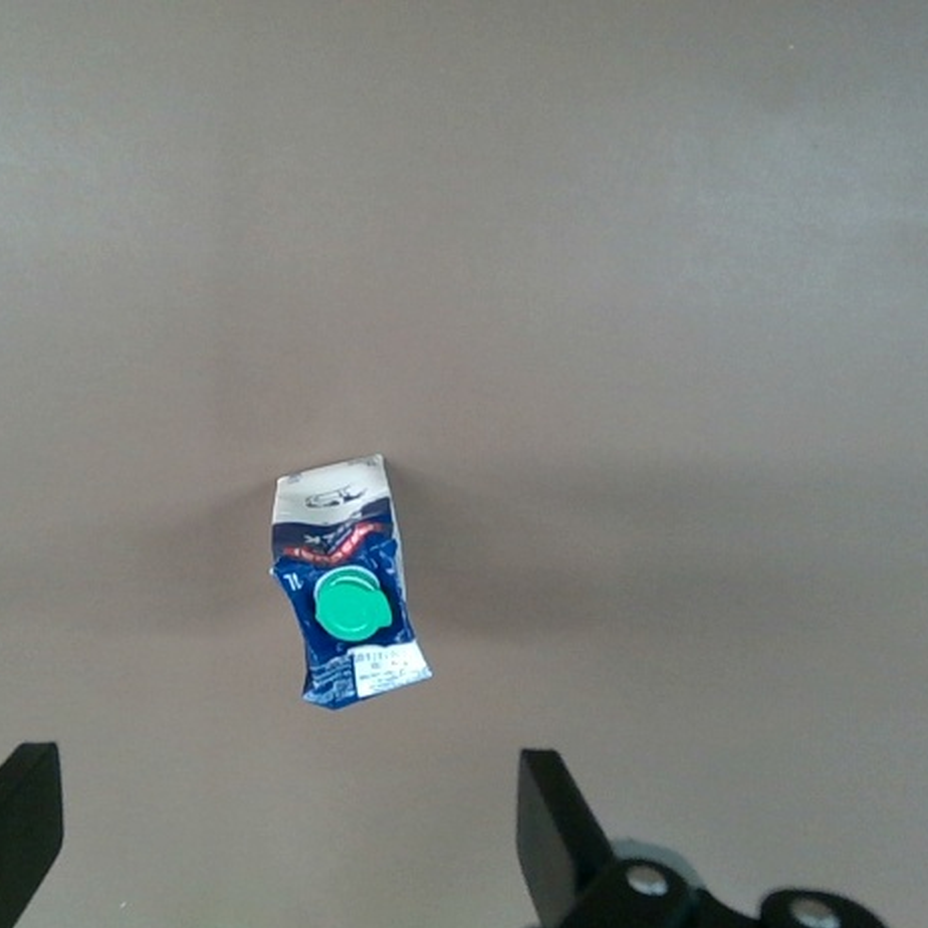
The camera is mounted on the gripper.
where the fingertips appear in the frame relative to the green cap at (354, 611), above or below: below
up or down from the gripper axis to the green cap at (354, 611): down
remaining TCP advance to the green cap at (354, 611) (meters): 0.190
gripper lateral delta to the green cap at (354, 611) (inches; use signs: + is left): -0.6
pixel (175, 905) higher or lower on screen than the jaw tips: lower
